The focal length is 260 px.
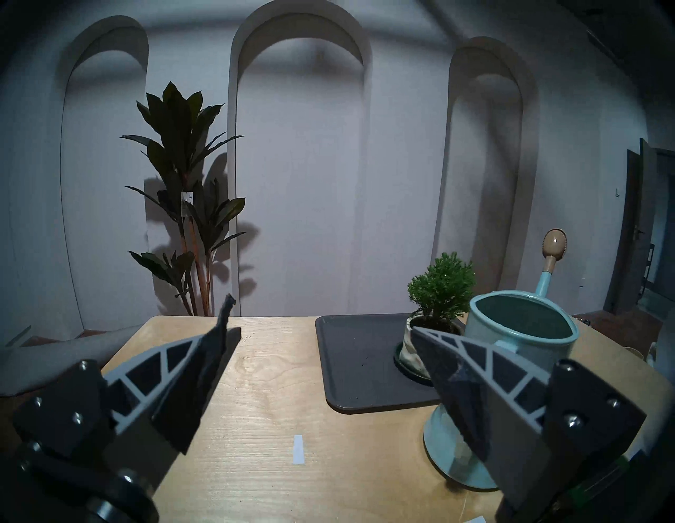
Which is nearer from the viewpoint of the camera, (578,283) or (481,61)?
(481,61)

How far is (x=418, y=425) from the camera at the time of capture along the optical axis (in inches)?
13.62

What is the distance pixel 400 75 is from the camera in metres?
1.38

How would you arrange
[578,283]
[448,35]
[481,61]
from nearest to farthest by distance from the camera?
[448,35] < [481,61] < [578,283]

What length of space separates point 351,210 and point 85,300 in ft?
6.89

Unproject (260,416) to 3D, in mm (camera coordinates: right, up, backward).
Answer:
(-105, -228, -352)

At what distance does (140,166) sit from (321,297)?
4.893 ft

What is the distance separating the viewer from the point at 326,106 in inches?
61.23

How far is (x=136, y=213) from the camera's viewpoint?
5.064 feet

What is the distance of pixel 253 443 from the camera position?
30.7 cm

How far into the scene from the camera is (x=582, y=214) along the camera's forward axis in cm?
181.0

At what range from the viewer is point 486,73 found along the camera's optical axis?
5.300 ft

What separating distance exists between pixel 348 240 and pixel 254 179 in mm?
742

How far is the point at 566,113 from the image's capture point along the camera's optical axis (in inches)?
62.02

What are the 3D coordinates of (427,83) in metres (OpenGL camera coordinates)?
(0.575, 1.064, -1.414)

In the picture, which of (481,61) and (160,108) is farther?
(481,61)

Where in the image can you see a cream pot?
(411, 346)

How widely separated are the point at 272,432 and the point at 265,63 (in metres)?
1.86
